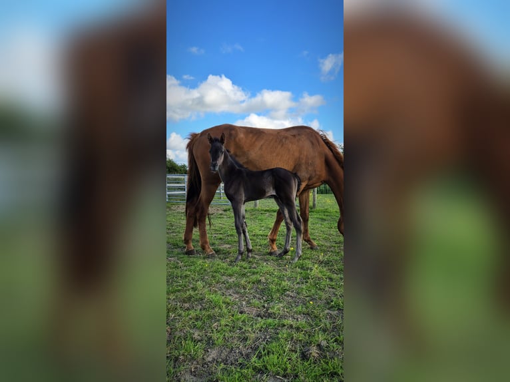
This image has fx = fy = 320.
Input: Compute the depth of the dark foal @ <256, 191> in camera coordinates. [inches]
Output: 146 in
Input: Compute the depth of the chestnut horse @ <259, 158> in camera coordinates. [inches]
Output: 147 in
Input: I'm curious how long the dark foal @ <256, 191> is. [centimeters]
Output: 175 cm
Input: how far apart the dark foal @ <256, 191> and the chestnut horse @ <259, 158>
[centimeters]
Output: 39 cm
